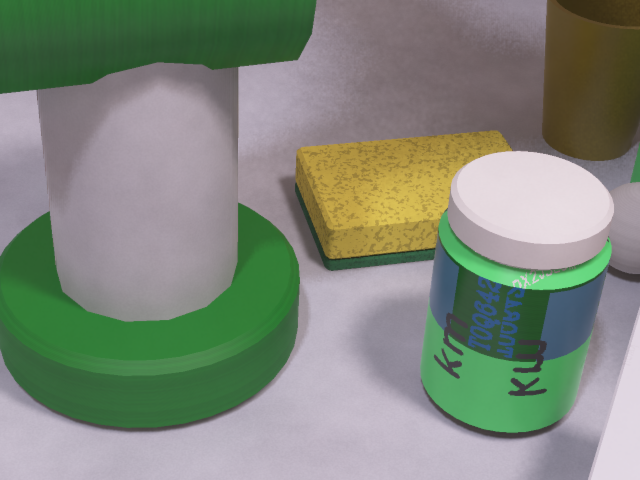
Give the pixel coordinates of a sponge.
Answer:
[383,195]

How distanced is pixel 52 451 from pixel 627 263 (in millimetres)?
265

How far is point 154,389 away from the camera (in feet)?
1.409

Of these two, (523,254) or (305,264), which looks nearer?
(523,254)

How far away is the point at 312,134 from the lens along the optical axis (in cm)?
63.0

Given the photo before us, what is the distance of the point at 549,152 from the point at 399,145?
100mm

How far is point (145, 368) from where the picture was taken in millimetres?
425

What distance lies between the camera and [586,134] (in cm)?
61.0

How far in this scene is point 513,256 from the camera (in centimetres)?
40.0

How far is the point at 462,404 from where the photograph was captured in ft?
1.457

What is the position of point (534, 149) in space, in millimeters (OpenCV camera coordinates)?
(117, -49, 628)

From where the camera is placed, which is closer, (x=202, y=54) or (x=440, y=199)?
(x=202, y=54)

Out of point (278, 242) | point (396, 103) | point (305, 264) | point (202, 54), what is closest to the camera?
point (202, 54)

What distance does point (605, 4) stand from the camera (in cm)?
62.5

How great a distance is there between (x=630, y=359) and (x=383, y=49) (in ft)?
1.268

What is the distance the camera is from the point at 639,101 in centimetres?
60.0

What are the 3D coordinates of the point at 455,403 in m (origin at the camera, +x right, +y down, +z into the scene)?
(0.053, 0.063, 0.446)

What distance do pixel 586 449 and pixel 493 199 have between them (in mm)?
111
